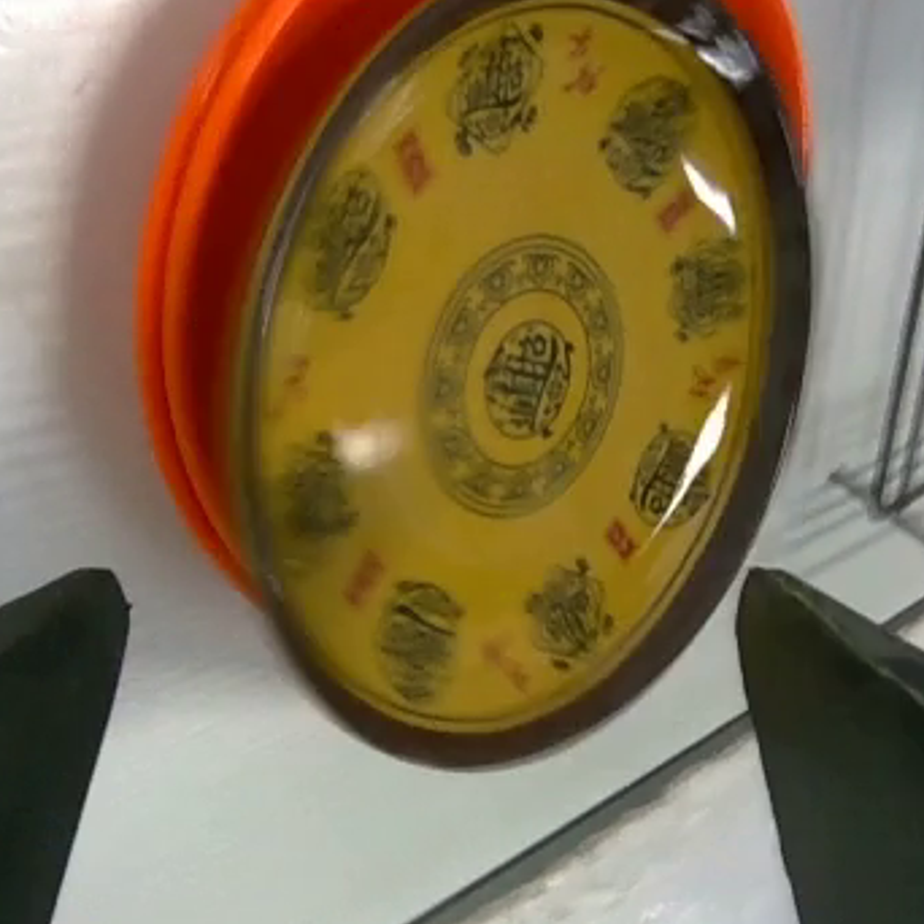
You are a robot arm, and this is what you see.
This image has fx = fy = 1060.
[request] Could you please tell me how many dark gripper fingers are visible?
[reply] Two
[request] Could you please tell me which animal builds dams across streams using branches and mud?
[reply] The beaver
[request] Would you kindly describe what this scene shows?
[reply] A yellow plate with a dark rim, decorated with black emblems and red markings, stands tilted in front of a bright orange round item. The surroundings are mostly white, with some thin metal wire at the right. Dark gripper fingers reach in from the left and right edges.
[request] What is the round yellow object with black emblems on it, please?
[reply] A decorated plate
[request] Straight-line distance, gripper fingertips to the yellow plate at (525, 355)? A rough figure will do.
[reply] It's 66 millimetres.
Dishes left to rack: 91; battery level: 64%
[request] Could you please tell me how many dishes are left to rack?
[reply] 91 dishes
